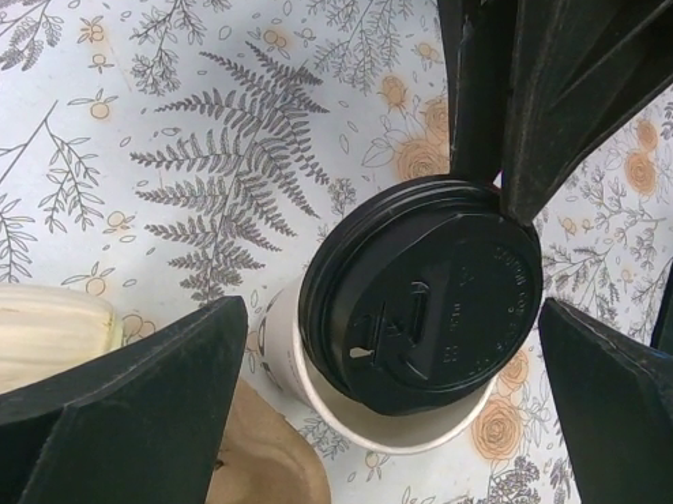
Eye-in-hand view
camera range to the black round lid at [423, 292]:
7 inches.
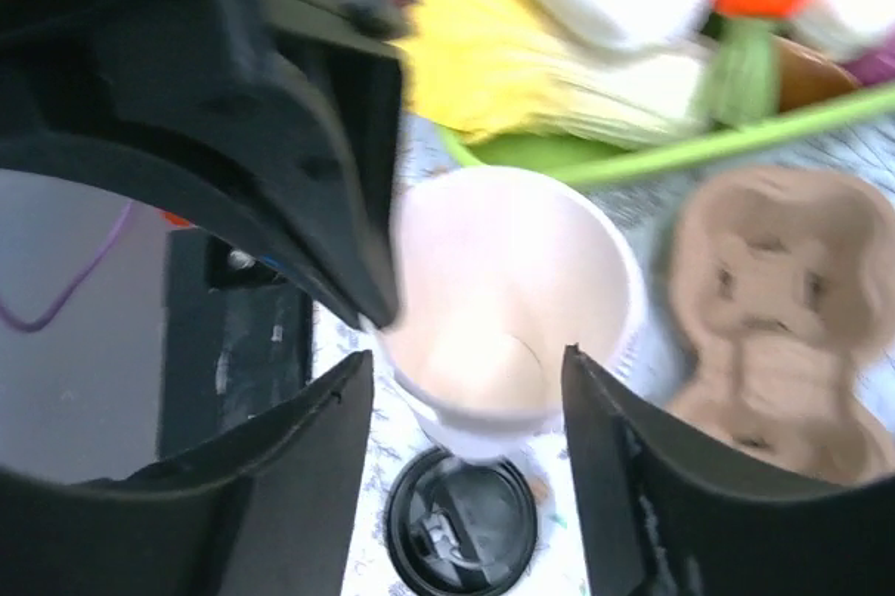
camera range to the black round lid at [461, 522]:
14 inches.
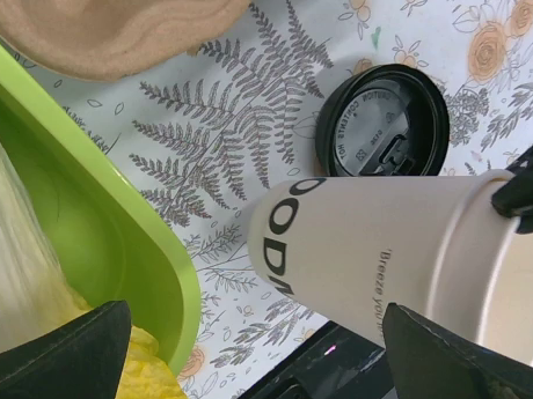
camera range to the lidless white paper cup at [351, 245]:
7 inches.
